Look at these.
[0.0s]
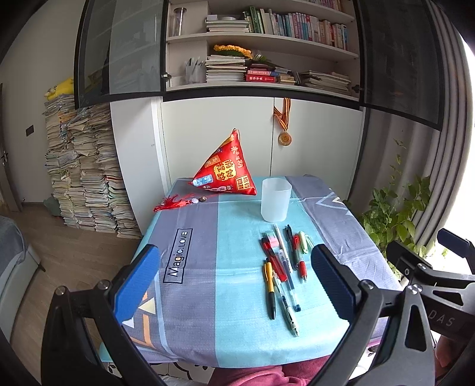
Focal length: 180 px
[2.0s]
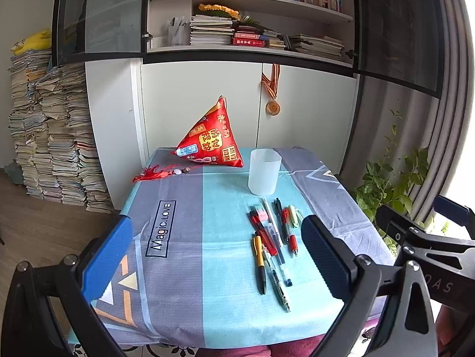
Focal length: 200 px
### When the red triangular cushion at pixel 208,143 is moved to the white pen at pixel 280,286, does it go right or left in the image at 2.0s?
right

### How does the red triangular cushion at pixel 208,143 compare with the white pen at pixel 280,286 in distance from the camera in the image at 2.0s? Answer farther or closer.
farther

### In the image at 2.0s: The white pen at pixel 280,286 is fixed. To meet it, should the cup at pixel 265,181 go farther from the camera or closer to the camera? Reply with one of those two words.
closer

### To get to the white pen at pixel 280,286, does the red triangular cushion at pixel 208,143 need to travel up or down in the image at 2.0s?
down

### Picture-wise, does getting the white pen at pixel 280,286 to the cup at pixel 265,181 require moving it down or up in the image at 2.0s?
up

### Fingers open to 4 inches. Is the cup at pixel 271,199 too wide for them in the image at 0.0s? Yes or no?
no

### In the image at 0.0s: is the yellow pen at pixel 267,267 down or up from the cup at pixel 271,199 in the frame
down

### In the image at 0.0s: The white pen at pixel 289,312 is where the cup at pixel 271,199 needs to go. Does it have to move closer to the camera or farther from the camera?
closer

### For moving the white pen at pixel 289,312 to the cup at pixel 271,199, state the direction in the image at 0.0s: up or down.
up

